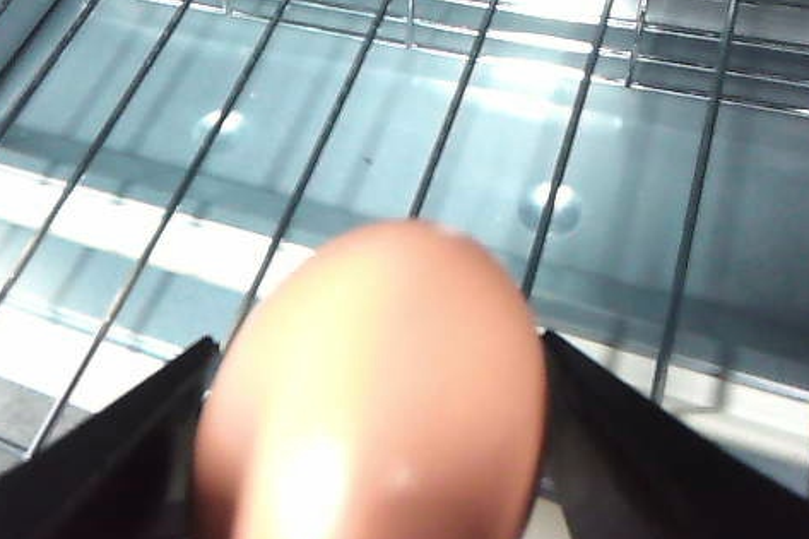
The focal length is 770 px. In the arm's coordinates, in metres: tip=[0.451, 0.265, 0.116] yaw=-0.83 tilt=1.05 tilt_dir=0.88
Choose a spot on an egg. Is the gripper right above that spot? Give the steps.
Egg: at (370, 414)
Going straight down, the gripper lands at: (382, 358)
Gap right in the picture: about 0.004 m
Gap up in the picture: about -0.020 m
Picture right, in the arm's axes = (cos(yaw), sin(yaw)) = (cos(-0.83), sin(-0.83)) = (0.675, -0.738)
Picture up, in the arm's axes = (-sin(yaw), cos(yaw)) = (0.738, 0.675)
Move = gap right * picture right + gap up * picture up = 0.004 * (0.675, -0.738) + (-0.020) * (0.738, 0.675) = (-0.012, -0.016) m
New position = tip + move = (0.451, 0.265) + (-0.012, -0.016) = (0.439, 0.249) m
Length of the move = sqrt((-0.012)^2 + (-0.016)^2) = 0.02000 m
Lined up (within 0.02 m)? 0.02000 >= 0.02, so no
